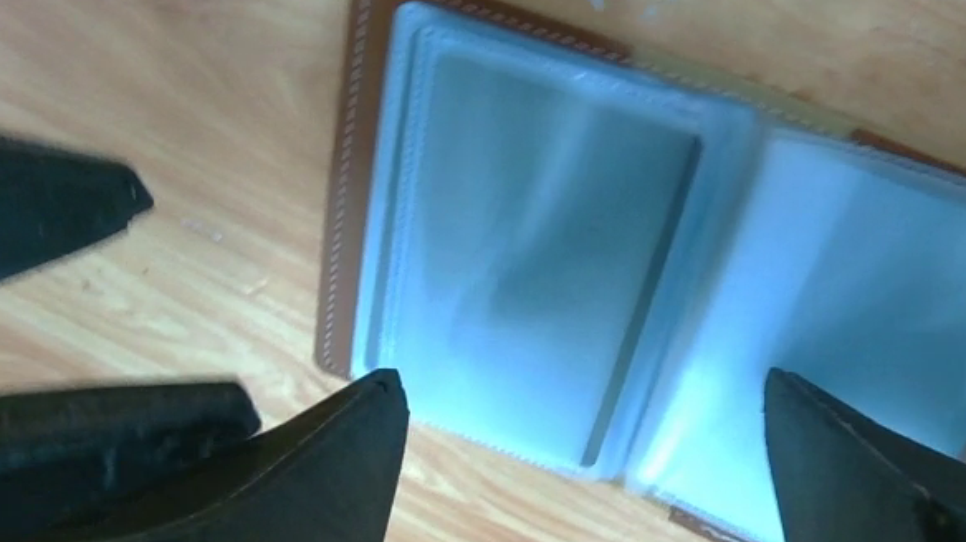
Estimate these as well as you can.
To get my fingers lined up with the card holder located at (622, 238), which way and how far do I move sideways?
right by 1.4 cm
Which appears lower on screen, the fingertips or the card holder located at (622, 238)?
the fingertips
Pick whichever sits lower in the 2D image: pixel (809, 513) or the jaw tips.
pixel (809, 513)
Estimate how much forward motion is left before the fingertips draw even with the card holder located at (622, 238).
1.8 cm
